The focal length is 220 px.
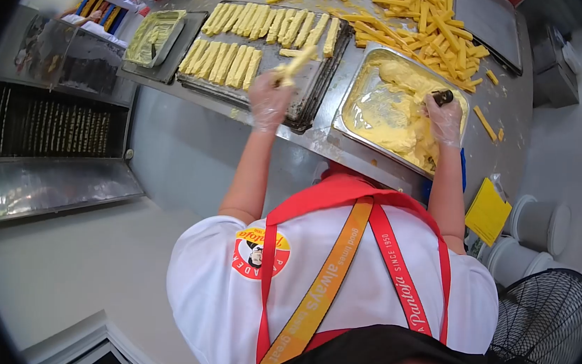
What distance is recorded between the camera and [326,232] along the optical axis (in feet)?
0.780

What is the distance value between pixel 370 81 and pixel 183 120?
1429 mm

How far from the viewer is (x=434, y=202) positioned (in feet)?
1.187

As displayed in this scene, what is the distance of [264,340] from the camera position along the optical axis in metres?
0.139

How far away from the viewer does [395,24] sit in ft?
1.511

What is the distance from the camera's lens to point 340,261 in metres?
0.208

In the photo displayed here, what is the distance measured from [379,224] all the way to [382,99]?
0.387 m

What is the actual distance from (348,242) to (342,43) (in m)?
0.532

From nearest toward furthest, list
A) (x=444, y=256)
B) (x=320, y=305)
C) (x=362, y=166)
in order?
1. (x=320, y=305)
2. (x=444, y=256)
3. (x=362, y=166)

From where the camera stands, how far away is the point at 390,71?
0.458m

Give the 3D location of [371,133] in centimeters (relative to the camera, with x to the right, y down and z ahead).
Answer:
(20.1, -12.0, 50.5)

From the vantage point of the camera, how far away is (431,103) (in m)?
0.348

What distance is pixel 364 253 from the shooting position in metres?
0.219

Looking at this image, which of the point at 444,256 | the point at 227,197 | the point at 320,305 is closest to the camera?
the point at 320,305

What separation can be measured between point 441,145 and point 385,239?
254 mm

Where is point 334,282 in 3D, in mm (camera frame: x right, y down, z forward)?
(40, 95, 187)

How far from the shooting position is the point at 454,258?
0.665 feet

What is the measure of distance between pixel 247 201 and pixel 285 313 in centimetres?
29.2

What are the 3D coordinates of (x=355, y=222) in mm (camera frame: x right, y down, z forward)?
(77, 50, 251)

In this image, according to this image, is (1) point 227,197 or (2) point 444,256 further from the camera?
(1) point 227,197

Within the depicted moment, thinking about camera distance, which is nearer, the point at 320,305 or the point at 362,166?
the point at 320,305

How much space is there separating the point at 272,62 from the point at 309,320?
57.3cm

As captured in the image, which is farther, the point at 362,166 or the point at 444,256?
the point at 362,166
